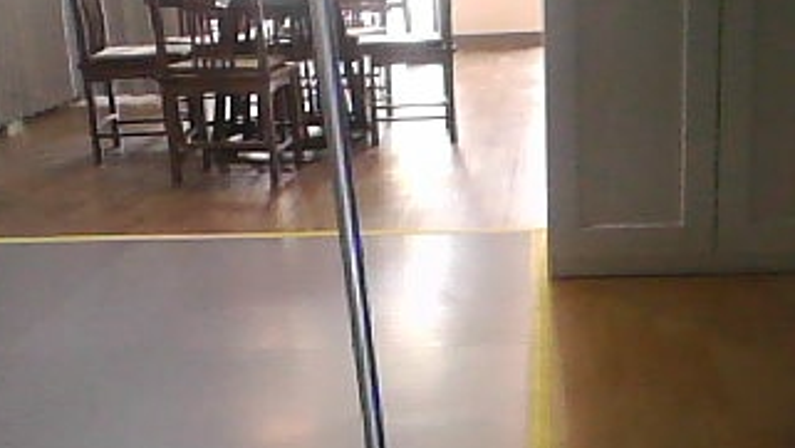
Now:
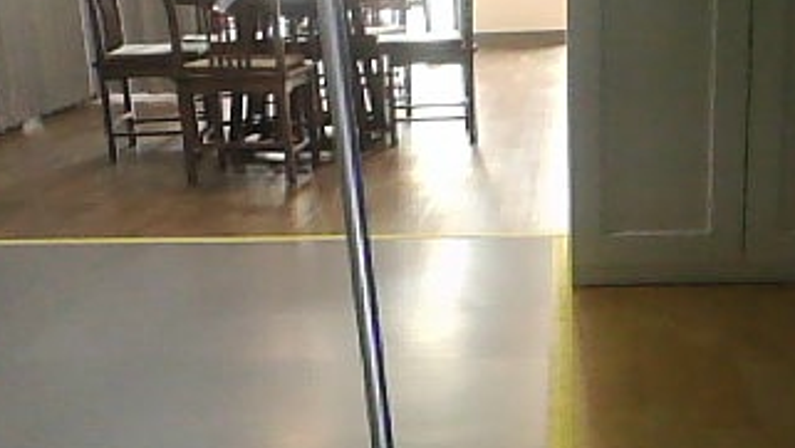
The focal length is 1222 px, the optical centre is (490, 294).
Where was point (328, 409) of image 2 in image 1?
[313, 396]
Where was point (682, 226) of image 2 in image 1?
[656, 219]
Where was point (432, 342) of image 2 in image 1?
[414, 332]
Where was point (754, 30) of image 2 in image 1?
[723, 29]
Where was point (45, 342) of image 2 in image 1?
[36, 336]
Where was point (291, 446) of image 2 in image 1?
[278, 431]
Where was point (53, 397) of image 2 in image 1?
[45, 387]
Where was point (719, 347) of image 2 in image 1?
[691, 335]
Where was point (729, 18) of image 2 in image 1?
[699, 17]
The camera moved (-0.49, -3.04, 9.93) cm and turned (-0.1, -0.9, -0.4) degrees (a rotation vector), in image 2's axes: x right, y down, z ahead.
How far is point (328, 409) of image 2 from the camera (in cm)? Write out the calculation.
Same point in image 1: (313, 396)
Lens distortion: small
Corrected for the turn = (313, 396) rotated by (0.1, 0.9, 0.4) degrees = (332, 392)
Parallax in y = 392 - 409 = -17 px
Pixels from centre = 392 - 294 = 98 px
Depth = (focal length * move down - pixels from centre * move ahead) / parallax = (1222 * (-3.04) - 98 * 9.93) / (-17) = (-3714.88 - 973.14) / (-17) = -4688.02 / (-17) = 275.8 cm
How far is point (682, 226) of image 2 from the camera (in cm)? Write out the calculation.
Same point in image 1: (656, 219)
Lens distortion: small
Corrected for the turn = (656, 219) rotated by (0.1, 0.9, 0.4) degrees = (676, 218)
Parallax in y = 218 - 226 = -8 px, too small to triangulate
Depth ~ 359.1 cm
